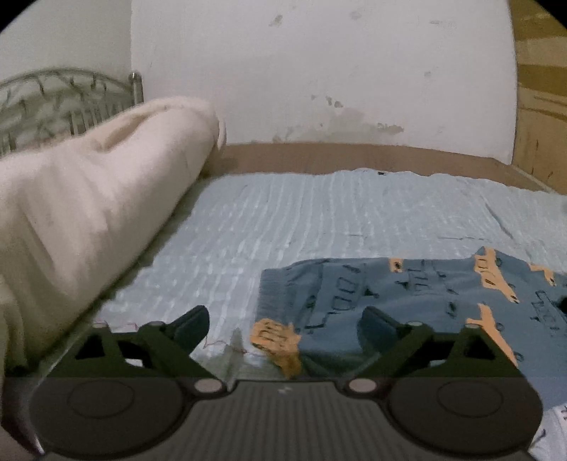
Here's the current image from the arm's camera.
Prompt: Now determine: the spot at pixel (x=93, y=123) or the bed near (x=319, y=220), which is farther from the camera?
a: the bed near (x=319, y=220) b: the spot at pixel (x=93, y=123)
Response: b

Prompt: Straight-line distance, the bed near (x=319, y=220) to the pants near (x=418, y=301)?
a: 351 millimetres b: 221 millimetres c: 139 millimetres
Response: b

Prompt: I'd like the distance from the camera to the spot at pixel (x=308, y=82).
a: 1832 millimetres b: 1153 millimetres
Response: b

